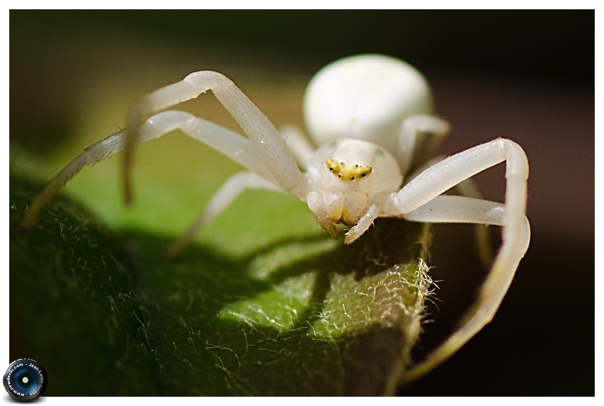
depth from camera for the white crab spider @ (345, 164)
Roughly 2.2 centimeters.

